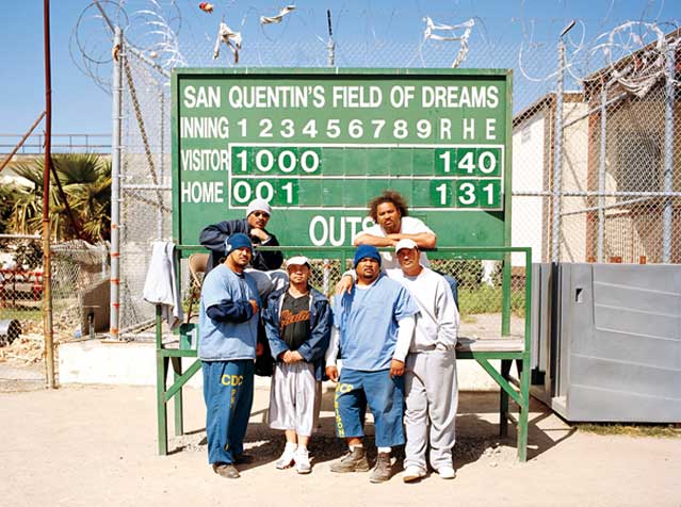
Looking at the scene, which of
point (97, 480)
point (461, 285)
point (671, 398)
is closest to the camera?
point (97, 480)

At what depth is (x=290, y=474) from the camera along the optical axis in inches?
181

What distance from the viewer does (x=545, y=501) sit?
410 cm

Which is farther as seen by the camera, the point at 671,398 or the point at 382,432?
the point at 671,398

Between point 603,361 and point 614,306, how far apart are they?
1.64 ft

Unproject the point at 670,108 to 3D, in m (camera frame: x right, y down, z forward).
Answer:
(3.96, -1.74, 7.53)

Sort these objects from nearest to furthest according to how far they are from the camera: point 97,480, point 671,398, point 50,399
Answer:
point 97,480
point 671,398
point 50,399

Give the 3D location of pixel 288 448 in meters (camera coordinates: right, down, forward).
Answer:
(-0.40, 1.48, 4.76)

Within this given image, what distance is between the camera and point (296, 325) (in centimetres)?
463

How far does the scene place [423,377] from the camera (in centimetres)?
456

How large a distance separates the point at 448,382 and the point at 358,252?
1154 millimetres

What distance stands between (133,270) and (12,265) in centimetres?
777

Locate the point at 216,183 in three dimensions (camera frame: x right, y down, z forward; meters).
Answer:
(-1.14, -0.64, 5.79)

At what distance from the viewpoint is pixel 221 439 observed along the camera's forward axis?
4.52 m

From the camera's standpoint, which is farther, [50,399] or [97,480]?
[50,399]

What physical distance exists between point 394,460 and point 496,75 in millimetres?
3504

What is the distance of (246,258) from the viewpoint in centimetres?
458

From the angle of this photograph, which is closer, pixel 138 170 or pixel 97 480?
pixel 97 480

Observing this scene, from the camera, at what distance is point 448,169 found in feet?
18.9

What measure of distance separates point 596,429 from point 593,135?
8.13m

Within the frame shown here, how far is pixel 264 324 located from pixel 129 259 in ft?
12.3

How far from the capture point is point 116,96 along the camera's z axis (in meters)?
7.34

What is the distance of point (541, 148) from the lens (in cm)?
1359
